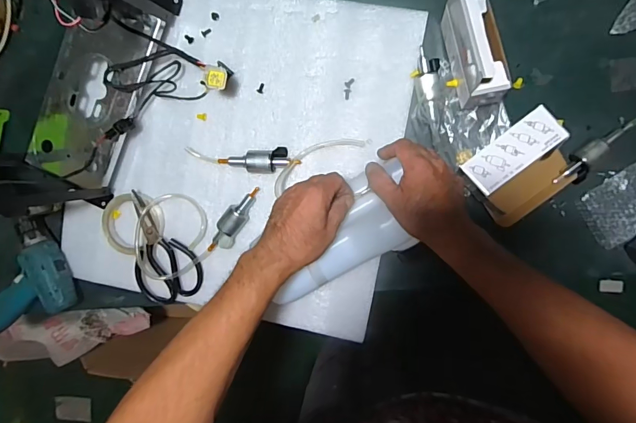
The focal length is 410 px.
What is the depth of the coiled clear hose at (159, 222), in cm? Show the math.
Edge pixels: (101, 222), (208, 222)
Real size: about 16.9 cm
Size in pixels = 208 - 101 = 107 px
Depth = focal length * real size / size in pixels = 410 * 16.9 / 107 = 64.8 cm
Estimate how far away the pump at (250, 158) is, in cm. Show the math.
Edge pixels: (219, 162), (288, 154)
Real size: about 10.5 cm
Size in pixels = sqrt((288 - 219)^2 + (162 - 154)^2) = 69 px
Depth = focal length * real size / size in pixels = 410 * 10.5 / 69 = 62.4 cm
